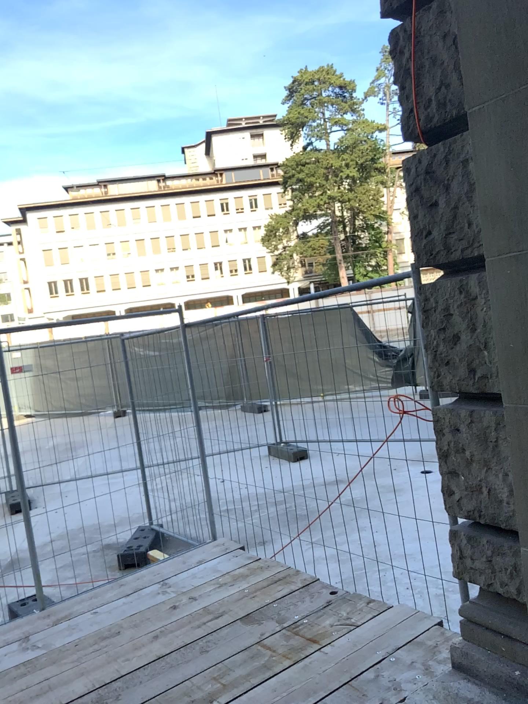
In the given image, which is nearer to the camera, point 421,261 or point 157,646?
point 421,261

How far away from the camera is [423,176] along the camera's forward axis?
2.25m

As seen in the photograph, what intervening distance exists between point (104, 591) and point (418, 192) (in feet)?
9.91

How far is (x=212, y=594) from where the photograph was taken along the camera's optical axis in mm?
3443

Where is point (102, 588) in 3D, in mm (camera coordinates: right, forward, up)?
(-1031, 3760, -1563)

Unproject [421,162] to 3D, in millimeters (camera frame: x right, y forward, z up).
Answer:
(606, 2252, 698)

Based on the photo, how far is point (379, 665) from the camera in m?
2.53

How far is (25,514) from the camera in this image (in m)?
3.72

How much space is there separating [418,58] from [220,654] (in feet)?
9.01

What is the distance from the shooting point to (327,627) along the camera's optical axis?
2.90 meters

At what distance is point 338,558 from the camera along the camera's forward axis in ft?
14.4

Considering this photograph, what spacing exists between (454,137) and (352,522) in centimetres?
352

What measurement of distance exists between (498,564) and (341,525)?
8.94ft

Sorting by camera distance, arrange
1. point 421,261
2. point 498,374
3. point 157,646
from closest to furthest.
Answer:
point 498,374
point 421,261
point 157,646

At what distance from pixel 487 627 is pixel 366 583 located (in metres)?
1.76

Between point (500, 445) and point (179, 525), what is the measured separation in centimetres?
347

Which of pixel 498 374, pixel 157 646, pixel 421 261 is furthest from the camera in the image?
pixel 157 646

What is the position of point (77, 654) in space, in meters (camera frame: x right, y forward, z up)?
(-0.94, 2.98, -1.58)

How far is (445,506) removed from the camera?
2.37 metres

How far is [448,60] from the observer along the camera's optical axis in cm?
207

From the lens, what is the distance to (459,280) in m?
2.19
